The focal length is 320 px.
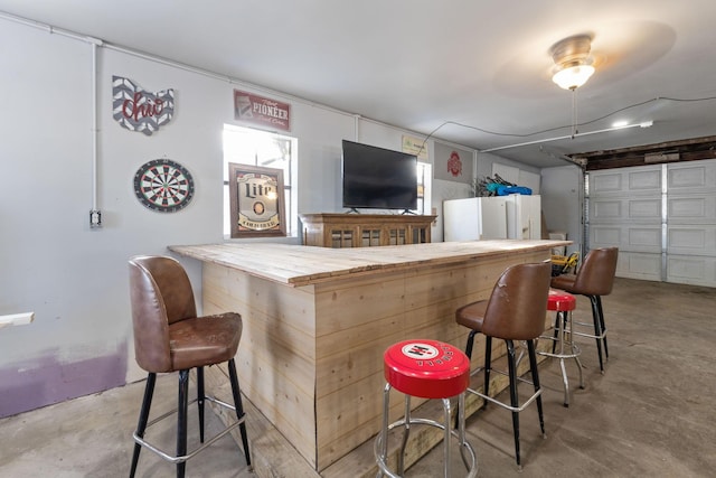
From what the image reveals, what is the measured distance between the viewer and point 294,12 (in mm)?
2189

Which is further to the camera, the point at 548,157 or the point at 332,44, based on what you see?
the point at 548,157

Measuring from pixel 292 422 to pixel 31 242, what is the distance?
2.23 m

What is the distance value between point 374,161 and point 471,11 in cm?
203

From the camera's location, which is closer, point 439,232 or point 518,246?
point 518,246

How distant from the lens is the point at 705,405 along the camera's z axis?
2.18 metres

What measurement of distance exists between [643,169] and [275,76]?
7.50 meters

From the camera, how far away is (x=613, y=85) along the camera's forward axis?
11.0 feet

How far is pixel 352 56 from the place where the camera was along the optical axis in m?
2.77

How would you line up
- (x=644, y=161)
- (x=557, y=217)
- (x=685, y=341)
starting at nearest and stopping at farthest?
(x=685, y=341)
(x=644, y=161)
(x=557, y=217)

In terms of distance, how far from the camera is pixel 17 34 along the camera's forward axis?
2.19m

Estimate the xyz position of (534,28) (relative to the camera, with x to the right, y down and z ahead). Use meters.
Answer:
(1.28, -1.53, 2.35)

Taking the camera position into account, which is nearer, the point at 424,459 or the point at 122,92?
the point at 424,459

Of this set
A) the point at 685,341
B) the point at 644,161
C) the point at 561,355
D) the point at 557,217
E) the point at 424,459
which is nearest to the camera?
the point at 424,459

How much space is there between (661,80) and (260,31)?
3.85 meters

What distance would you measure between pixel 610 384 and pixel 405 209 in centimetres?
282

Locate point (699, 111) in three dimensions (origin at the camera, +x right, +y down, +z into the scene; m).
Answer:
(4.42, -1.65, 4.18)

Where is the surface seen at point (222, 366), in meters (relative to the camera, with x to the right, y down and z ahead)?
(-1.01, 0.95, 2.40)

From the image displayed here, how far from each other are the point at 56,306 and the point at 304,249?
1831mm

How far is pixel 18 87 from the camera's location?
219 centimetres

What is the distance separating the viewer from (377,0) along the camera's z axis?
207 cm

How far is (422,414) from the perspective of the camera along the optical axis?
5.94ft

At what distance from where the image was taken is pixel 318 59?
9.23 feet
